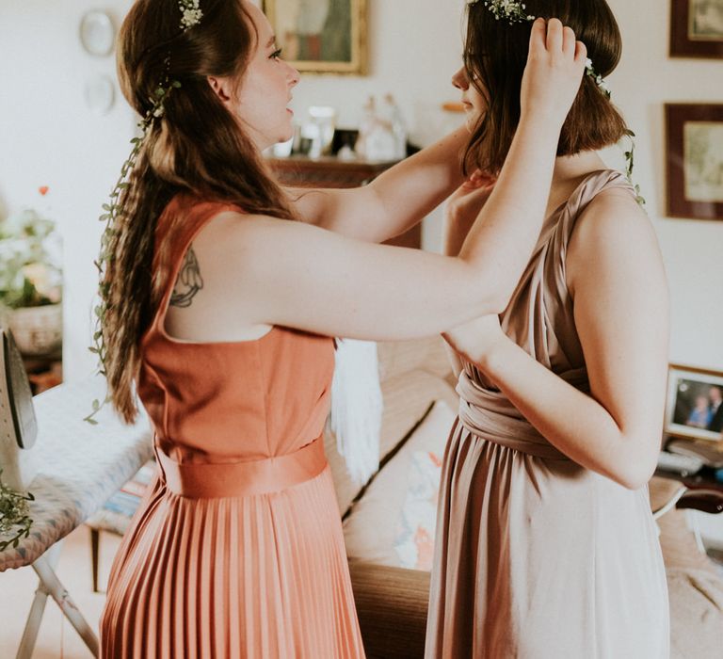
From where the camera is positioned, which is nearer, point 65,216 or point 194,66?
point 194,66

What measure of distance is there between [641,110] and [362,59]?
4.58 feet

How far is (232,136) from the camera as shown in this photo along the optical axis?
1083 millimetres

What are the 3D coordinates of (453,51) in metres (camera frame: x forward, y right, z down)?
(3.93, 0.45, -1.36)

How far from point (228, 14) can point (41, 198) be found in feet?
13.8

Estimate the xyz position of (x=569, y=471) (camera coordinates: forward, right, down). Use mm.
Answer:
(1206, 311, 212)

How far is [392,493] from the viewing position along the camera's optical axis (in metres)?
2.48

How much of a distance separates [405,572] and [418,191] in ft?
3.35

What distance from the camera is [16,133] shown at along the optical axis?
16.0 ft

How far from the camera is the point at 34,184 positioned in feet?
16.1

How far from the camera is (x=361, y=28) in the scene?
4023 millimetres

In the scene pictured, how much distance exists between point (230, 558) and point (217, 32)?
2.37 feet

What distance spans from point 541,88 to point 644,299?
303 millimetres

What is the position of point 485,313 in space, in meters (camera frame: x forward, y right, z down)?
(1.03, 0.16, -0.02)

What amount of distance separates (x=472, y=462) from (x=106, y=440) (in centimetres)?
127

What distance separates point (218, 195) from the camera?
105 centimetres

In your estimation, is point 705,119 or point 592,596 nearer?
point 592,596

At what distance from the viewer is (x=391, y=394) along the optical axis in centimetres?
299

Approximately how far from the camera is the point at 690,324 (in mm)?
3658

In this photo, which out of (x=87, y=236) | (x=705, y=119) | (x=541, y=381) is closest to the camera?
(x=541, y=381)

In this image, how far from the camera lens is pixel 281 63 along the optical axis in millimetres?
1210

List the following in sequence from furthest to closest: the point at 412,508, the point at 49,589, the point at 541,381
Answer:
the point at 412,508 > the point at 49,589 > the point at 541,381

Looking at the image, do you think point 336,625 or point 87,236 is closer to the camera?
point 336,625
